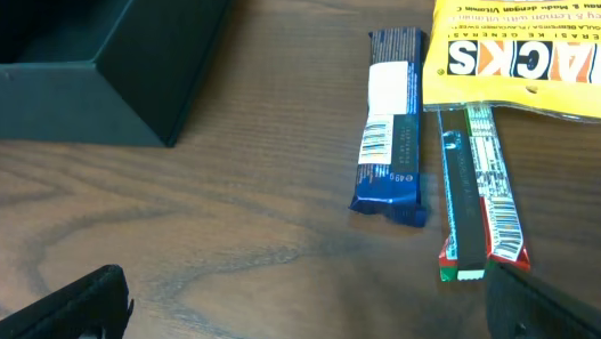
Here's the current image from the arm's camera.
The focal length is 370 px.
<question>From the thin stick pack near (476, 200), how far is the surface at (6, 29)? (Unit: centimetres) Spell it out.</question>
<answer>thirty-nine centimetres</answer>
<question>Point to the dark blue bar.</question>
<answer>(398, 140)</answer>
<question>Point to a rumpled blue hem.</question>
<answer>not visible</answer>
